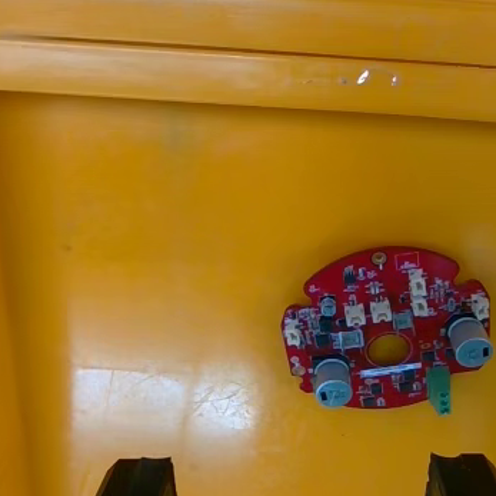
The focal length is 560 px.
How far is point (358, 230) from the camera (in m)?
0.246
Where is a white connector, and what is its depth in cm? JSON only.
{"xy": [382, 310], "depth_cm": 24.3}
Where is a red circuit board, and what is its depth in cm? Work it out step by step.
Pixel: (419, 295)
Edges: (283, 333), (489, 321)
Size in the image = √((489 - 283)² + (333 - 321)²) = 206 px
Physical size ≈ 9.0 cm
Depth = focal length · physical size / size in the image = 560 · 9.0 / 206 = 24.5 cm
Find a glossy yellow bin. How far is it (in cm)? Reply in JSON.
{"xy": [175, 33], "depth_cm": 15.7}
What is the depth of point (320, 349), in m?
0.254
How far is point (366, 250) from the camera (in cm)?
23.5
